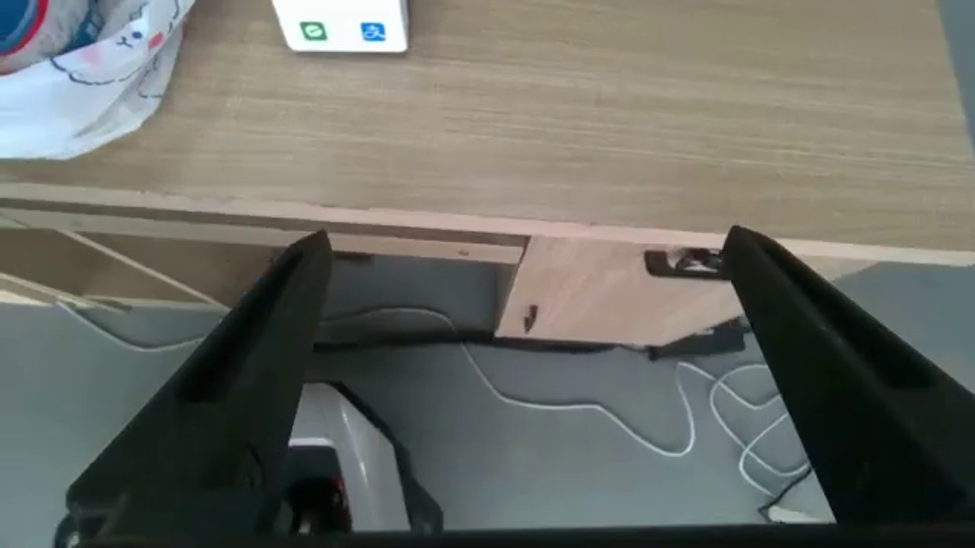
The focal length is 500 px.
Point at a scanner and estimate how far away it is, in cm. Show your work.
Pixel: (343, 23)
Edges: (281, 26), (407, 26)
Size in the image = 407 − 281 = 126 px
Physical size ≈ 9.6 cm
Distance from the camera = focal length × physical size ÷ size in the image = 500 × 9.6 ÷ 126 = 38.1 cm
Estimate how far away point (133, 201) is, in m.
0.378
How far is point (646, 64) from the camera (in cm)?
41.5
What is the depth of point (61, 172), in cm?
35.5
